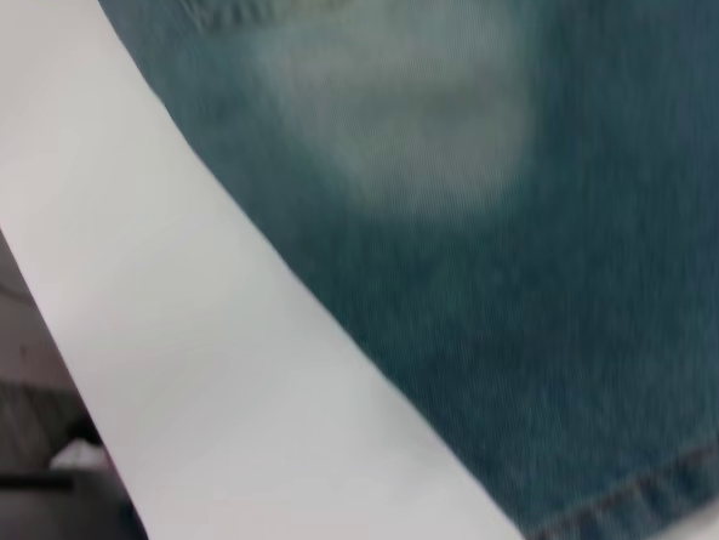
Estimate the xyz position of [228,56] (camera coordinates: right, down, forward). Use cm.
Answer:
(-5.8, -9.4, 32.7)

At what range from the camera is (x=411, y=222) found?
27.1 cm

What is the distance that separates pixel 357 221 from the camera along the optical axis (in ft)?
0.916

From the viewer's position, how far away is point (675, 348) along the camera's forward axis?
0.740ft

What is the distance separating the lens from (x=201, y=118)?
0.320m

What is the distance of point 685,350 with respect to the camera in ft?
0.736

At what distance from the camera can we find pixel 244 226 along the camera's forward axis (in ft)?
0.975

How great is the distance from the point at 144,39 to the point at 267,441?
19.7cm

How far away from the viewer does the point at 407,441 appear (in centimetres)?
24.8

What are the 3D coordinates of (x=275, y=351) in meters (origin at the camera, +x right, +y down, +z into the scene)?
(-0.031, 0.030, 0.276)

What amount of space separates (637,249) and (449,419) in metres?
0.083

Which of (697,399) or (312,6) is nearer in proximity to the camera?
(697,399)

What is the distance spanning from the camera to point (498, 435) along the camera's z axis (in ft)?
0.774

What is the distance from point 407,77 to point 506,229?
0.078 m

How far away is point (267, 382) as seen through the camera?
0.273 metres

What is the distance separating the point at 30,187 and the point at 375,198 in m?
0.171

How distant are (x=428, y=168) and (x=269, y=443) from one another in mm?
117

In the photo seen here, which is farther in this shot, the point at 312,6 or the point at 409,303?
the point at 312,6

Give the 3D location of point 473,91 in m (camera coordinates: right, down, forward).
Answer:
(0.043, -0.068, 0.278)

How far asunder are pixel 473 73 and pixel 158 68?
0.147m

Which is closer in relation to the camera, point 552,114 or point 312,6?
point 552,114
